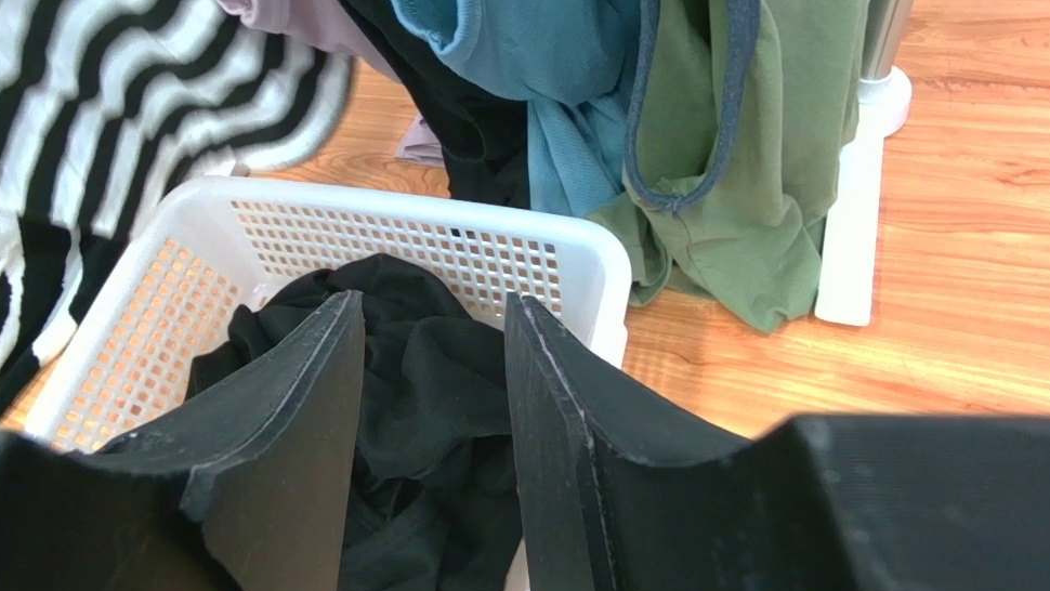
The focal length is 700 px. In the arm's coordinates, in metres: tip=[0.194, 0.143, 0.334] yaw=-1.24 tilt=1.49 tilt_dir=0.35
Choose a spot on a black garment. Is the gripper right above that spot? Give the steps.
Black garment: pixel (430, 542)
Going straight down, the gripper lands at: (587, 565)
Offset right in the image ~ -0.076 m
Offset up in the image ~ 0.005 m
Image right, in the arm's axes = (cos(yaw), sin(yaw)) = (cos(-1.24), sin(-1.24)) = (0.325, -0.946)
Image up, in the arm's axes = (-sin(yaw), cos(yaw)) = (0.946, 0.325)
Move = offset right * image right + offset up * image up = -0.076 * (0.325, -0.946) + 0.005 * (0.946, 0.325) = (-0.020, 0.074) m
New position = tip + move = (0.194, 0.143) + (-0.020, 0.074) = (0.174, 0.217) m
Length of the move = sqrt((-0.020)**2 + 0.074**2) = 0.077 m
Lined up (within 0.02 m)? 0.077 >= 0.02, so no
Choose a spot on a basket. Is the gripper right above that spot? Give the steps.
Basket: pixel (238, 234)
Going straight down, the gripper lands at: (587, 565)
Offset right in the image ~ -0.230 m
Offset up in the image ~ 0.235 m
Image right, in the arm's axes = (cos(yaw), sin(yaw)) = (cos(-1.24), sin(-1.24)) = (0.325, -0.946)
Image up, in the arm's axes = (-sin(yaw), cos(yaw)) = (0.946, 0.325)
Move = offset right * image right + offset up * image up = -0.230 * (0.325, -0.946) + 0.235 * (0.946, 0.325) = (0.148, 0.294) m
New position = tip + move = (0.194, 0.143) + (0.148, 0.294) = (0.342, 0.437) m
Length of the move = sqrt(0.148**2 + 0.294**2) = 0.329 m
Lined up (within 0.02 m)? 0.329 >= 0.02, so no
